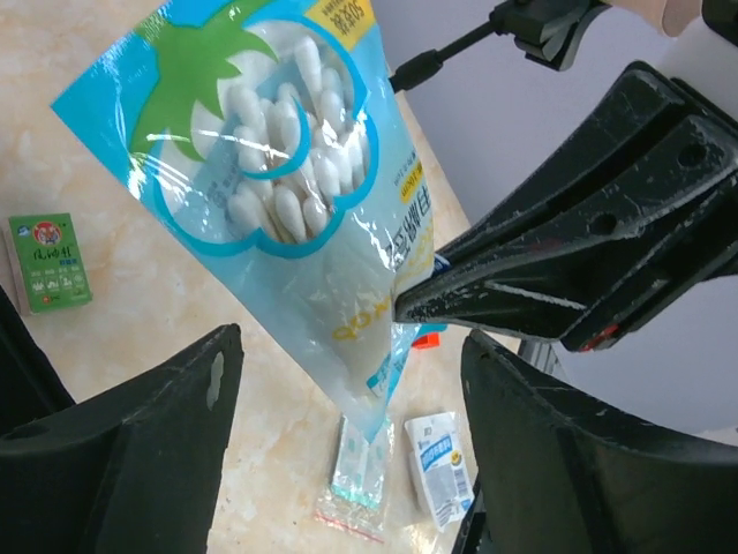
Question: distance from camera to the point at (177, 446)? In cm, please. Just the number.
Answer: 9.8

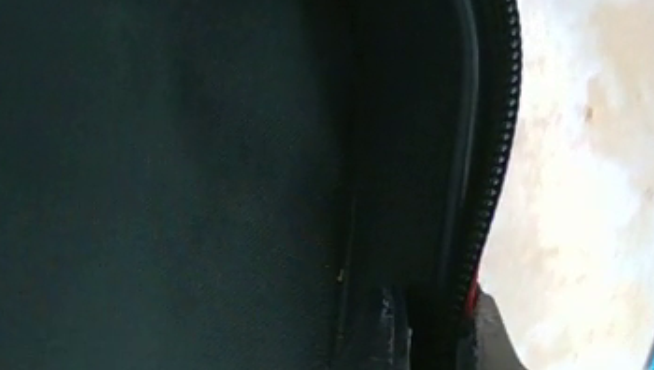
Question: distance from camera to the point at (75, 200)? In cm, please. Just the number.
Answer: 19.1

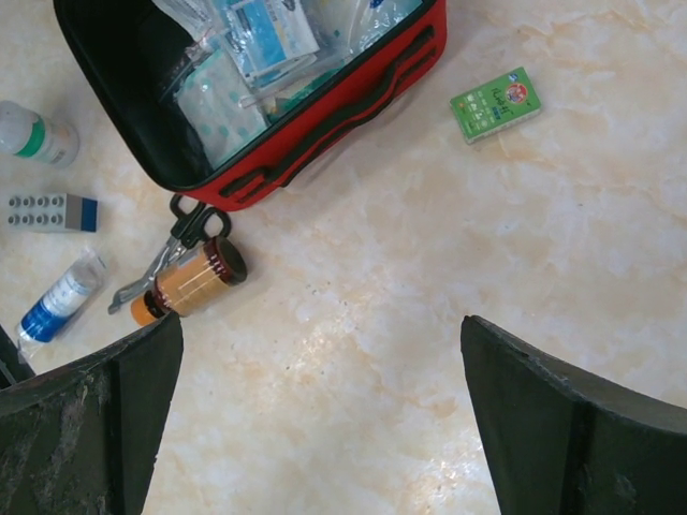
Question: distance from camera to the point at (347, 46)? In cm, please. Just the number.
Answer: 37.2

